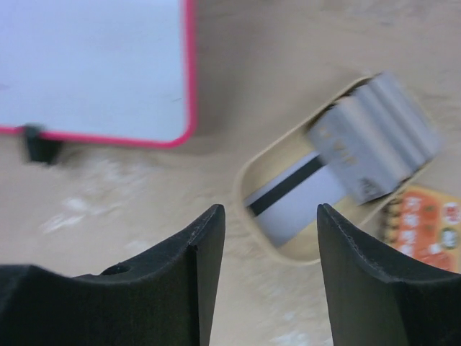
The hand is nearer to either the small orange notebook or the tan oval dish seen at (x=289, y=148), and that one is the tan oval dish.
